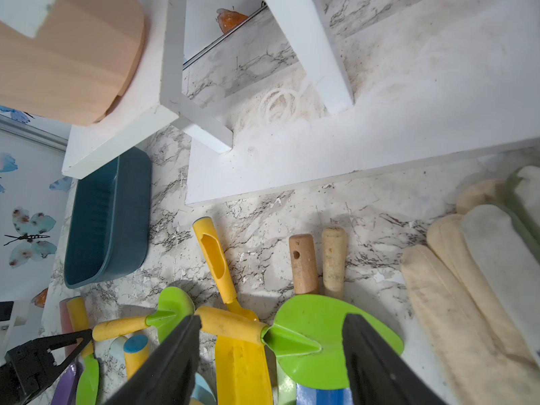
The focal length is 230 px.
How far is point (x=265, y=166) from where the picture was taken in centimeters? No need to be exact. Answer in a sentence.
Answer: The camera is 27 cm from point (x=265, y=166).
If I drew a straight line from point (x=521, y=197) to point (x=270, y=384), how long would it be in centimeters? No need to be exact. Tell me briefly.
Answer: Roughly 23 cm.
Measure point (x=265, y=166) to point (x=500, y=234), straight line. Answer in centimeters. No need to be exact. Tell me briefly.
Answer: Just about 21 cm.
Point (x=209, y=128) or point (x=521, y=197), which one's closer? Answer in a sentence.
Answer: Point (x=521, y=197) is closer to the camera.
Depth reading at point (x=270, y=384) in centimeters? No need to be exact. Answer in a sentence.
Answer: I'd say 20 cm.
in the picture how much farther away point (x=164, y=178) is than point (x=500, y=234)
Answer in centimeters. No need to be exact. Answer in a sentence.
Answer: Point (x=164, y=178) is farther by 26 cm.
